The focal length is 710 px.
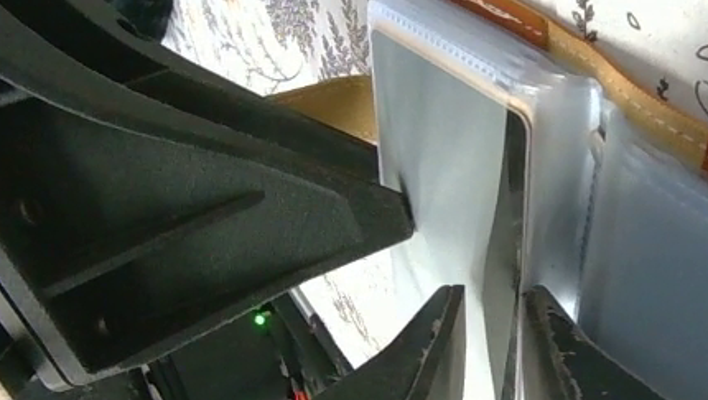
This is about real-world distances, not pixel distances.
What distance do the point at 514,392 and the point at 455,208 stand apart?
4.6 centimetres

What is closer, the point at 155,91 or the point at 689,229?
the point at 689,229

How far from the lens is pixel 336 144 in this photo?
18.9 cm

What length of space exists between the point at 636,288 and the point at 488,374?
2.85 inches

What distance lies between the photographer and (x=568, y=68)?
122 mm

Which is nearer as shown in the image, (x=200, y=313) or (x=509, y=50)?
(x=509, y=50)

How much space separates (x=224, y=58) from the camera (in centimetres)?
36.7

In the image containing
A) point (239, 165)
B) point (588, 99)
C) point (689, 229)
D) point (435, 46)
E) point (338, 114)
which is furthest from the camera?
point (338, 114)

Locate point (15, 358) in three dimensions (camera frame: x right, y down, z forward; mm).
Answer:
(-71, 34, 168)

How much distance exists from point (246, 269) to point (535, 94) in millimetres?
91

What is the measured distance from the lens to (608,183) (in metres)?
0.110

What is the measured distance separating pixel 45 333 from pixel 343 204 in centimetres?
6.9

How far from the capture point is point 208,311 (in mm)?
177

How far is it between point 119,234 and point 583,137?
0.355ft

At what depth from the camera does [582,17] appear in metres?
0.120

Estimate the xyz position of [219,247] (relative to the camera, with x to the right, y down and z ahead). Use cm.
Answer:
(-3.0, 1.1, 17.6)

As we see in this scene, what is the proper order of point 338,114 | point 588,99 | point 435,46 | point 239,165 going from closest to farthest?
point 588,99, point 435,46, point 239,165, point 338,114

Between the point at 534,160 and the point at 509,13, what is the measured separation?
32mm

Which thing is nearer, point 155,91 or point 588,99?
point 588,99

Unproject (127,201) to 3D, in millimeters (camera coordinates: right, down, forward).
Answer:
(-49, 0, 171)

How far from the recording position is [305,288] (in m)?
0.375

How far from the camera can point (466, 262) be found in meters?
0.157

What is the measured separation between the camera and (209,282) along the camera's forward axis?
180 millimetres
